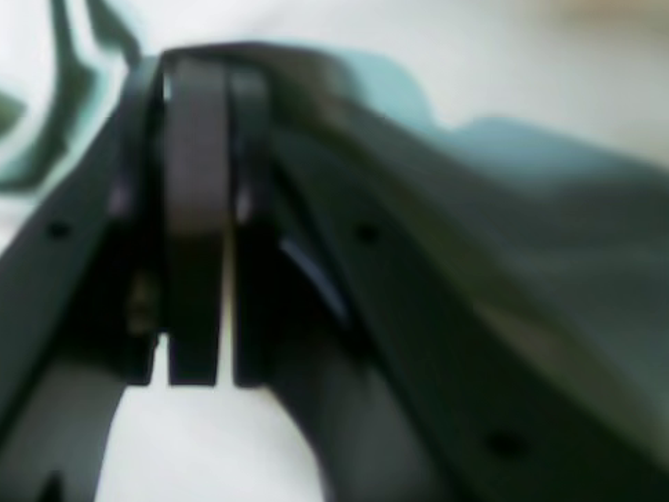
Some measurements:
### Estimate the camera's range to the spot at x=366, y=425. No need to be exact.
around 8 cm

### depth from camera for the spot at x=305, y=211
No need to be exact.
around 9 cm

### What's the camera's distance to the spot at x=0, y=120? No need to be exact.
around 16 cm

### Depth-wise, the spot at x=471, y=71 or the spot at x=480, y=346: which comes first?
the spot at x=480, y=346

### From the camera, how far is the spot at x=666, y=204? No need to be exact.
around 10 cm

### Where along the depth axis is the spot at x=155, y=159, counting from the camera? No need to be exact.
around 10 cm

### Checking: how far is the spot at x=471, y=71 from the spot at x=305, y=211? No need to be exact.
around 3 cm

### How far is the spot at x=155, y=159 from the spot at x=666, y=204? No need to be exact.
around 6 cm

